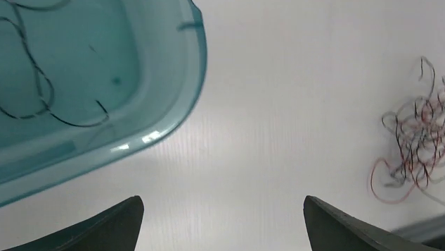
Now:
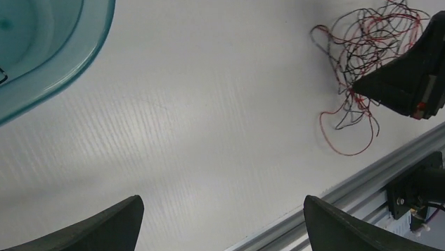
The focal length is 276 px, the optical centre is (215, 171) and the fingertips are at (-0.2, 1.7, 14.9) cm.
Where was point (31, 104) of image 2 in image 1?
[131, 152]
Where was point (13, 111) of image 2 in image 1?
[114, 157]
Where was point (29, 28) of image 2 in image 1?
[131, 83]
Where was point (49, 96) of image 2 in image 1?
[146, 147]
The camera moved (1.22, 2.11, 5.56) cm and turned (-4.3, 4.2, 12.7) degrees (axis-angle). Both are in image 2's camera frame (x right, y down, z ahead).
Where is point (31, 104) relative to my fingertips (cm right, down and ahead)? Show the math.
Same point in image 1: (131, 152)
Lens distortion: small
With the camera's turn undone = (131, 152) rotated by (4.3, -4.2, -12.7) degrees = (103, 152)
Disparity in x = 103 − 31 = 72 px
Pixels from centre = 103 − 215 = -112 px
Depth = (focal length × move right − pixels from centre × move ahead) ÷ disparity = (276 × 1.22 − (-112) × 5.56) ÷ 72 = (336.72 − (-622.72)) ÷ 72 = 959.44 ÷ 72 = 13.3 cm
Right of the camera = (x − centre x) × depth ÷ focal length = (31 − 215) × 13.3 ÷ 276 = -8.9 cm
Down from the camera = (y − centre y) × depth ÷ focal length = (104 − 171) × 13.3 ÷ 276 = -3.2 cm
From the fingertips = (right, down, depth) − fingertips = (-8.9, -3.2, 13.3) − (-0.2, 1.7, 14.9) = (-8.7, -4.9, -1.6) cm
Between the fingers? no
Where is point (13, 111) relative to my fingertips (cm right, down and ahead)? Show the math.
Same point in image 1: (114, 157)
Lens distortion: small
With the camera's turn undone = (114, 157) rotated by (4.3, -4.2, -12.7) degrees = (87, 161)
Disparity in x = 87 − 13 = 74 px
Pixels from centre = 87 − 215 = -128 px
Depth = (focal length × move right − pixels from centre × move ahead) ÷ disparity = (276 × 1.22 − (-128) × 5.56) ÷ 74 = (336.72 − (-711.68)) ÷ 74 = 1048.4 ÷ 74 = 14.2 cm
Right of the camera = (x − centre x) × depth ÷ focal length = (13 − 215) × 14.2 ÷ 276 = -10.4 cm
Down from the camera = (y − centre y) × depth ÷ focal length = (111 − 171) × 14.2 ÷ 276 = -3.1 cm
From the fingertips = (right, down, depth) − fingertips = (-10.4, -3.1, 14.2) − (-0.2, 1.7, 14.9) = (-10.2, -4.8, -0.7) cm
Between the fingers? no
